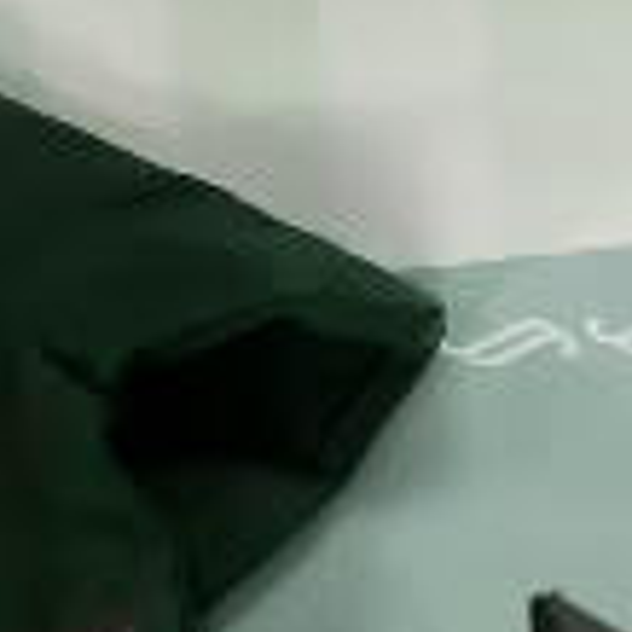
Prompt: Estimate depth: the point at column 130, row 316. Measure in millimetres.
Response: The depth is 324 millimetres.

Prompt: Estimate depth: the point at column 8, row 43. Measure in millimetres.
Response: The depth is 348 millimetres.

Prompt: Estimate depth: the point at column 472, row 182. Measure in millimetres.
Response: The depth is 303 millimetres.

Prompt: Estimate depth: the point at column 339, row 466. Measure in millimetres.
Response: The depth is 322 millimetres.

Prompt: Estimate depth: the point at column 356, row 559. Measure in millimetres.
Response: The depth is 325 millimetres.

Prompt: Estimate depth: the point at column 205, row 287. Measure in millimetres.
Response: The depth is 313 millimetres.

